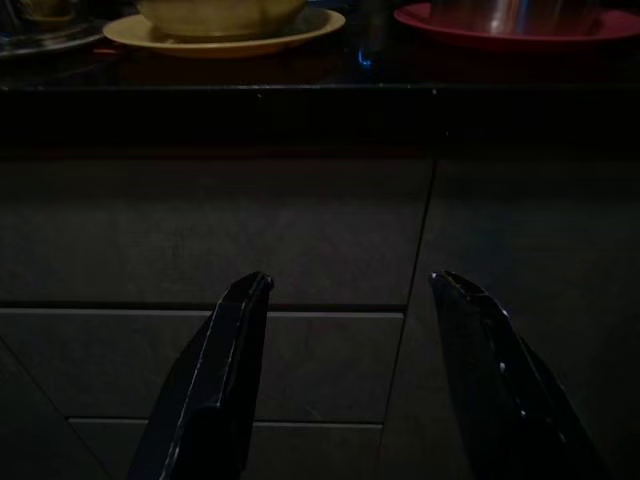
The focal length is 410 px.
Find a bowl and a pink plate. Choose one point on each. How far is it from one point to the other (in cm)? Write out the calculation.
Bowl: pixel (196, 19), depth ~ 31.5 cm
Pink plate: pixel (616, 24), depth ~ 34.3 cm
Offset in the image plane ~ 34.6 cm
Depth offset = 34.3 - 31.5 = 2.8 cm
Total distance = sqrt(offset in the image plane**2 + depth offset**2) = sqrt(34.6**2 + 2.8**2) = 34.7 cm
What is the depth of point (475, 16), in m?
0.335
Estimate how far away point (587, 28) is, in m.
0.332
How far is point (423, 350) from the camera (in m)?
0.449
